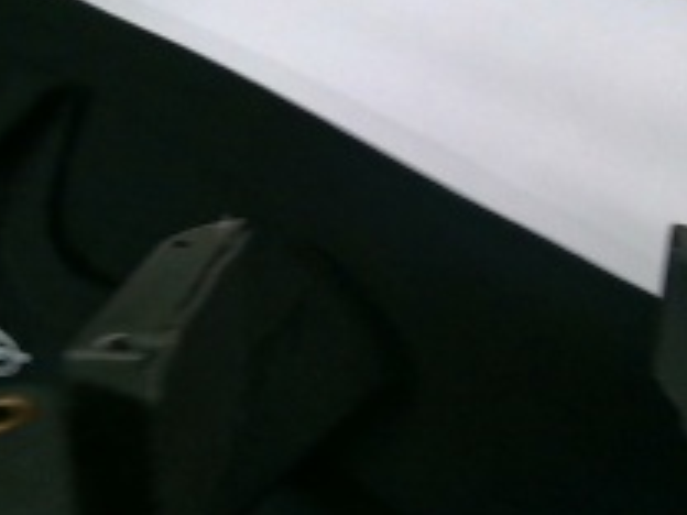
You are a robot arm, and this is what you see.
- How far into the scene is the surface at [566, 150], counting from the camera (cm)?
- I'd say 20.7 centimetres.
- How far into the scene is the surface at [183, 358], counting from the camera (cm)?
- I'd say 7.7 centimetres.
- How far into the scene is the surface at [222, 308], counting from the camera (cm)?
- I'd say 9.1 centimetres.
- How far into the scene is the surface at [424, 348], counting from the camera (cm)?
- I'd say 18.7 centimetres.
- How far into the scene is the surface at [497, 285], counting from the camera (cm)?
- I'd say 18.9 centimetres.
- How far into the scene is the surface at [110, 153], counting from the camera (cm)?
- I'd say 25.3 centimetres.
